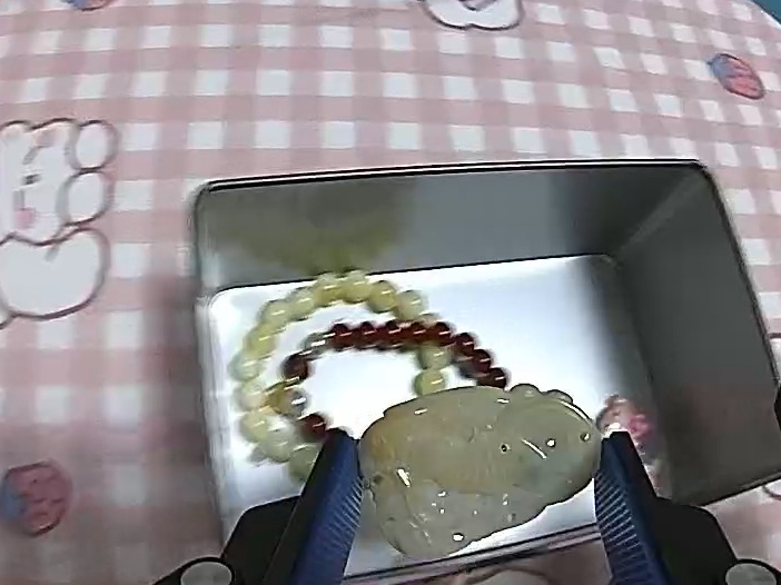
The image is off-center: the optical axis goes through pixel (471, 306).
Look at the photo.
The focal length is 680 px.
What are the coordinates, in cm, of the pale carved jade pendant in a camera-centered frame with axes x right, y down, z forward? (0.0, 3.3, 11.0)
